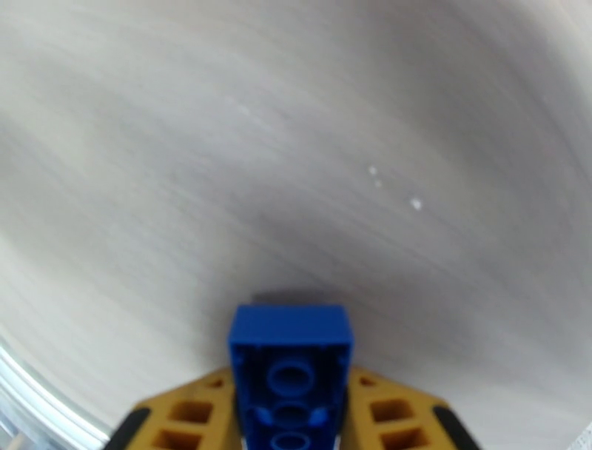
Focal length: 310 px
true distance the point at <348, 223> to the small blue studded plastic brick at <290, 359> (cm) = 4
range to the point at <263, 246> (cm) = 9
the point at <334, 299> depth (cm) = 9
sensor-to-small blue studded plastic brick at <290, 359> distance (cm) = 7
the point at <295, 68> distance to camera (cm) = 8
sensor-to-point at <348, 223> distance (cm) = 9
the point at <263, 246> to the point at <252, 322> straight line (cm) = 2
d(the point at <295, 68>, the point at <242, 328>) (cm) = 7
